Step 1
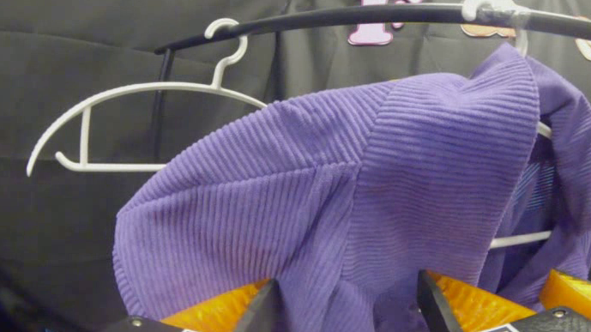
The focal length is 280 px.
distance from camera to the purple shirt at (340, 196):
0.111 m
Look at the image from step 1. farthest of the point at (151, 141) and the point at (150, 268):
the point at (151, 141)
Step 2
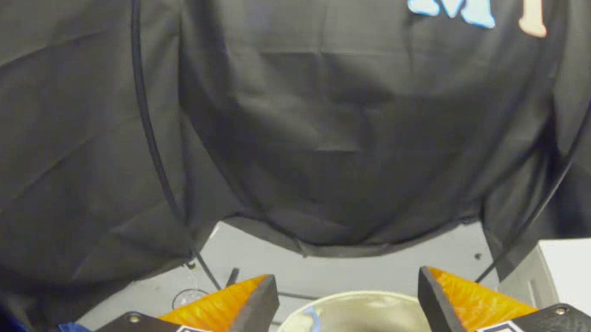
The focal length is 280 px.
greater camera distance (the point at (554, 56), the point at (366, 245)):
the point at (366, 245)
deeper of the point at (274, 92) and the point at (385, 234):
the point at (385, 234)
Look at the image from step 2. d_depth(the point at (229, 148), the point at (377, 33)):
0.330 m
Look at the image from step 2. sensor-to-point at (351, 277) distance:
1.029 m
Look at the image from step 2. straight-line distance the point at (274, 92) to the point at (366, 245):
0.811 m
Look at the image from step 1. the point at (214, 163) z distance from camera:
0.114 m
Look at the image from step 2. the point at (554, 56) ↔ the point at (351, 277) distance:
1.247 m
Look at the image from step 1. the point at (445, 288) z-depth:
0.102 m
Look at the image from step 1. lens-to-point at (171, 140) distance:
0.849 m
